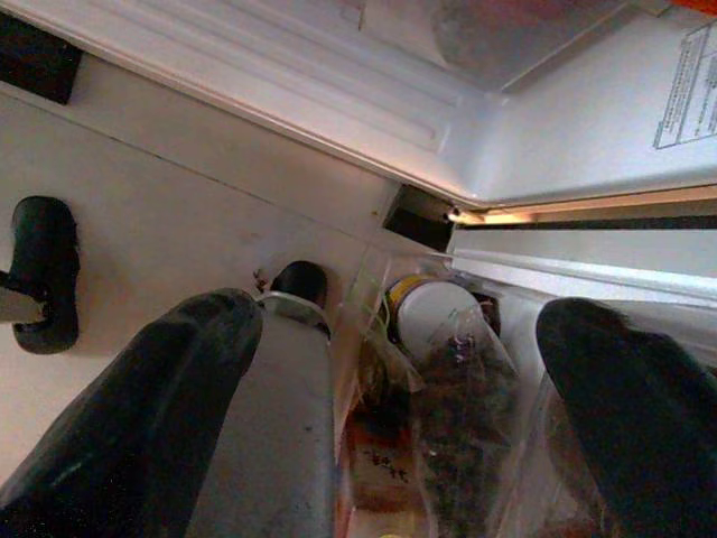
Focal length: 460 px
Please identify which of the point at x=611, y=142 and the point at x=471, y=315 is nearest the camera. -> point at x=611, y=142
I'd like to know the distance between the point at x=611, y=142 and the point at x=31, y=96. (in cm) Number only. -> 62.4
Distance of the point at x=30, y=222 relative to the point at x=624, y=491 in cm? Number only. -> 67.5
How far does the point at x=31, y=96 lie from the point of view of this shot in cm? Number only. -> 54.5
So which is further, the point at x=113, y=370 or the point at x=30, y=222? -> point at x=30, y=222
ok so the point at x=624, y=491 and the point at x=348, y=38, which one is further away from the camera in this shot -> point at x=348, y=38
